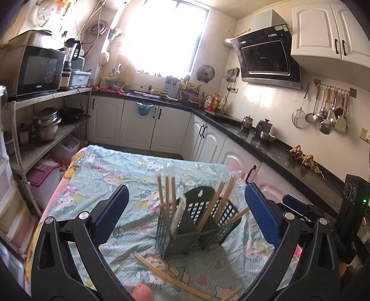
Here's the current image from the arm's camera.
Looking through the camera, the spot at (126, 68) is about 6 ft away.
The distance from the spot at (126, 68) to the patterned cloth @ (115, 166) is 6 ft.
The estimated depth of the spot at (206, 162) from the camera is 4 ft.
As for the spot at (144, 151) and the patterned cloth @ (115, 166), the farther away is the spot at (144, 151).
